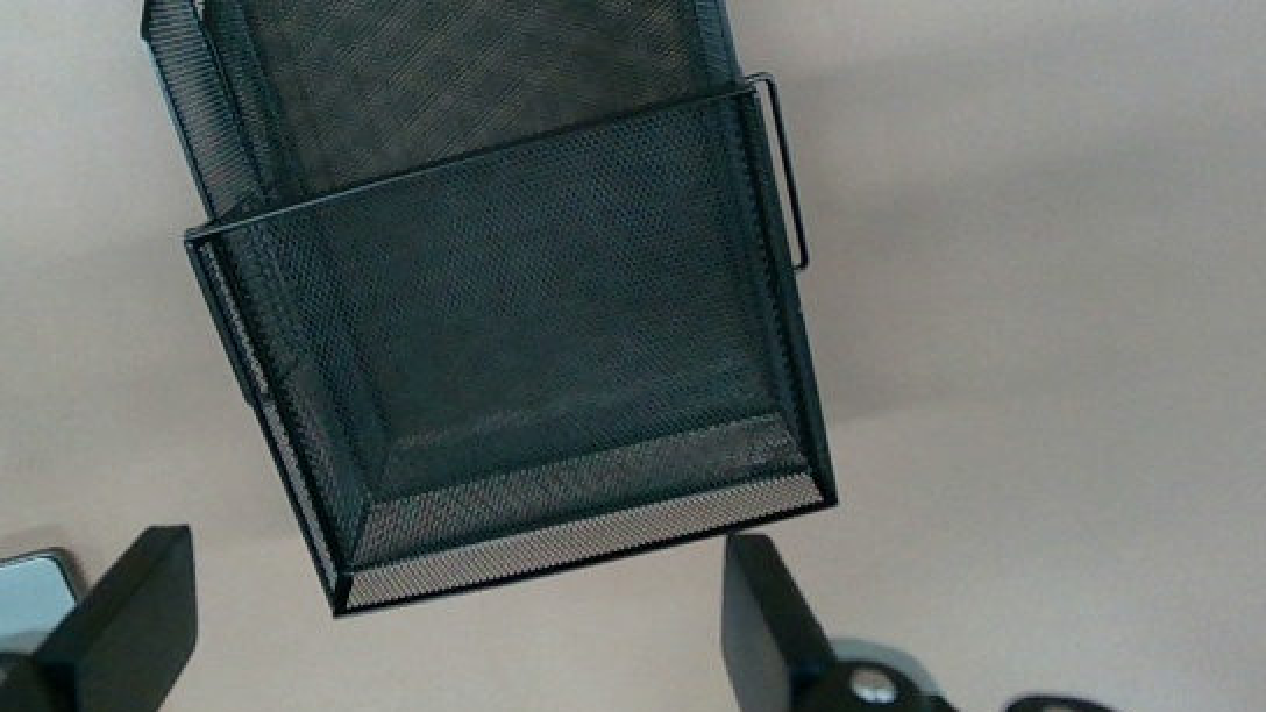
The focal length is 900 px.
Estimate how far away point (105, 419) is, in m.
0.572
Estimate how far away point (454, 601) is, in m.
0.603
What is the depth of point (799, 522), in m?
0.585
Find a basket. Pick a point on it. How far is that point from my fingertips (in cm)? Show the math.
Where the fingertips would meet: pixel (467, 554), depth ≈ 16.4 cm
Basket: pixel (492, 247), depth ≈ 53.6 cm
Ahead = object depth - fingertip depth = 53.6 - 16.4 = 37.2 cm
Right of the fingertips ≈ -1.0 cm
Down from the fingertips ≈ -4.7 cm
Distance = √(ahead² + right² + down²) = √(37.2² + (-1.0)² + (-4.7)²) = 37.5 cm
